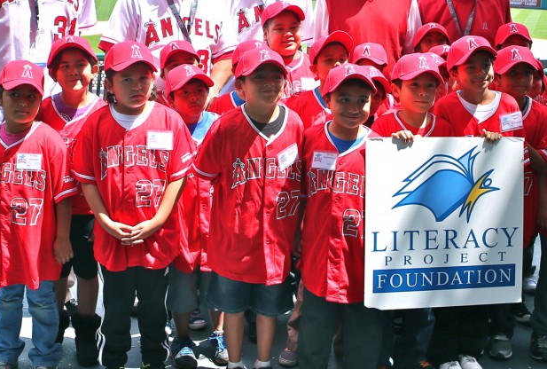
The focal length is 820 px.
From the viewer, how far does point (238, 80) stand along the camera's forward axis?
12.4ft

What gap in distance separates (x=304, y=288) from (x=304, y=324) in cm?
16

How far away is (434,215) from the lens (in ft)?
12.8

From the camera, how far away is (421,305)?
3.87m

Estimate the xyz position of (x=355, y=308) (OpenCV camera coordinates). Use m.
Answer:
(0.38, 0.56, 3.78)

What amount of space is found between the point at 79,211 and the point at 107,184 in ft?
1.37

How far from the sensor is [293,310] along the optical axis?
469cm

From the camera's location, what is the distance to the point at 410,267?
3.84 meters

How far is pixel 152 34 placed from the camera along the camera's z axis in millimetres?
4783

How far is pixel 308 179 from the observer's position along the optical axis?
375 cm

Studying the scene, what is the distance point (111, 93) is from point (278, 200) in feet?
3.05

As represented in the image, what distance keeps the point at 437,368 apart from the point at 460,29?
2336 mm

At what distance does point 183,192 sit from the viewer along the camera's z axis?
401cm

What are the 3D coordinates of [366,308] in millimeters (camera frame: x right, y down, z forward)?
(427, 565, 3795)

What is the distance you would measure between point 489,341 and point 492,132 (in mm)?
1201

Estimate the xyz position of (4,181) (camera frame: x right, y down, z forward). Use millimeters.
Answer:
(-1226, -17, 3852)

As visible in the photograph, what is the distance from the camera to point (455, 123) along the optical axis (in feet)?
13.3

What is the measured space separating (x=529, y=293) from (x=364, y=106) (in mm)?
2318

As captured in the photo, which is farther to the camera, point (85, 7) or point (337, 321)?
point (85, 7)

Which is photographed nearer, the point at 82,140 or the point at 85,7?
the point at 82,140
